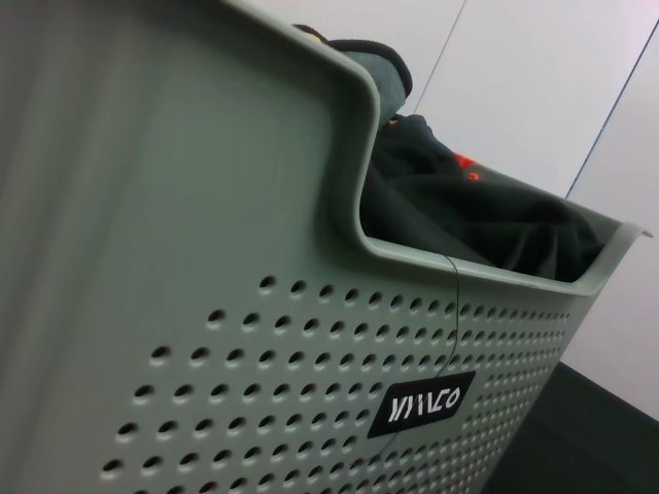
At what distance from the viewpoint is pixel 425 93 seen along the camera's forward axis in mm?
574

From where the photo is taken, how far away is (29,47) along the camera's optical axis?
0.104 metres

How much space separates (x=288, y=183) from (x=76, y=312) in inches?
2.01

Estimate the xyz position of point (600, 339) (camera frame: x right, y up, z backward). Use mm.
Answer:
(366, -117, -834)

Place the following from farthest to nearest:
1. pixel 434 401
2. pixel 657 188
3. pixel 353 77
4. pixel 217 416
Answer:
pixel 657 188 → pixel 434 401 → pixel 217 416 → pixel 353 77

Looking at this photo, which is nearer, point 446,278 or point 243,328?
point 243,328

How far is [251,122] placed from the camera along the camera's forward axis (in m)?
0.126

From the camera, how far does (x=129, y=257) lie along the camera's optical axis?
123mm

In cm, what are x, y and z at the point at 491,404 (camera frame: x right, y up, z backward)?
(7.6, -6.9, -28.3)

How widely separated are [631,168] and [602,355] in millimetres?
249

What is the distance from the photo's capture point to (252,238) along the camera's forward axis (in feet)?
0.458

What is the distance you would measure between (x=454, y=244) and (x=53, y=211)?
0.141 m

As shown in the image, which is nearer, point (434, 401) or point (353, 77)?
point (353, 77)

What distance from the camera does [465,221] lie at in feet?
1.040

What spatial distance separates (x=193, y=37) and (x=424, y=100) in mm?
490

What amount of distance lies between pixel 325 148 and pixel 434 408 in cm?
13.2

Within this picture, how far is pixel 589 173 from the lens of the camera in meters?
0.858

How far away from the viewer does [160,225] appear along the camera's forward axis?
12.4cm

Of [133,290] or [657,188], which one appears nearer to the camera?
[133,290]

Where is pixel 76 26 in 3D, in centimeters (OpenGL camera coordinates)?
(-4.0, 3.6, -10.3)

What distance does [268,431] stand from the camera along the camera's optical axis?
0.174 metres

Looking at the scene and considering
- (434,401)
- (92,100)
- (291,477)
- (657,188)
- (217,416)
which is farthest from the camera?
(657,188)
